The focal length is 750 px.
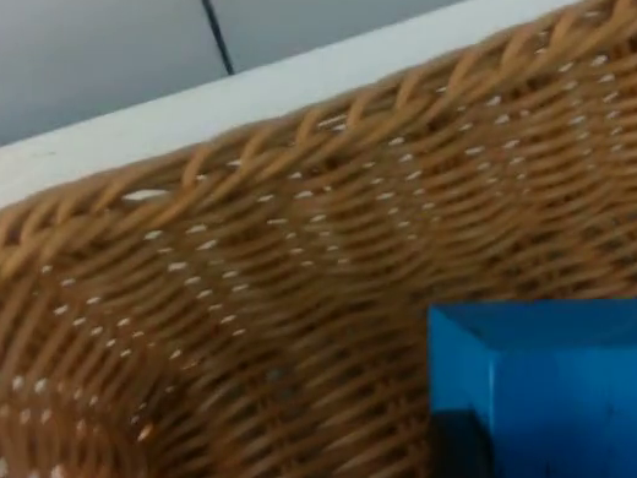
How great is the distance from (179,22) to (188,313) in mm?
157

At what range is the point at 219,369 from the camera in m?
0.184

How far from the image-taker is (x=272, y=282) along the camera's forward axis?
183 mm

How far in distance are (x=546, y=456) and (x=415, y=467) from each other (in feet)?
0.244

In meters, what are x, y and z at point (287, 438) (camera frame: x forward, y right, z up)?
(0.176, -0.007, -0.047)

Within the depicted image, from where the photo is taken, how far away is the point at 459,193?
7.33 inches

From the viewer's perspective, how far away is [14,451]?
0.136m

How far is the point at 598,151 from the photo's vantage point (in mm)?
191

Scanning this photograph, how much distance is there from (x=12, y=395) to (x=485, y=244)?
0.378 ft

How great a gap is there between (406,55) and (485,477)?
0.603 ft

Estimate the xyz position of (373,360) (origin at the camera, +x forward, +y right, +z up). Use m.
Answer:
(0.184, 0.013, -0.030)

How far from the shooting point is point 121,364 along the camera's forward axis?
17.3 cm

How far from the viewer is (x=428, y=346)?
0.183 meters

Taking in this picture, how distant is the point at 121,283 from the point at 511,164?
9.8cm

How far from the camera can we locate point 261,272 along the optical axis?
0.614 ft

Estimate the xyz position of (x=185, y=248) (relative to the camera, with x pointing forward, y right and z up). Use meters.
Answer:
(0.174, -0.031, -0.002)

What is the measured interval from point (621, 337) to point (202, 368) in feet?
0.351

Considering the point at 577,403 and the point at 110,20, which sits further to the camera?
the point at 110,20

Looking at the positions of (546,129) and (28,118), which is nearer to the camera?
(546,129)

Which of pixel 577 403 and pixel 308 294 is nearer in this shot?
pixel 577 403

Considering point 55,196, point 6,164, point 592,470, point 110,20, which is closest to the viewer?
point 592,470

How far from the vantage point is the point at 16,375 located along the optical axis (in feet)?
0.485

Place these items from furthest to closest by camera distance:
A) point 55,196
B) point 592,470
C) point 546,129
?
1. point 546,129
2. point 55,196
3. point 592,470
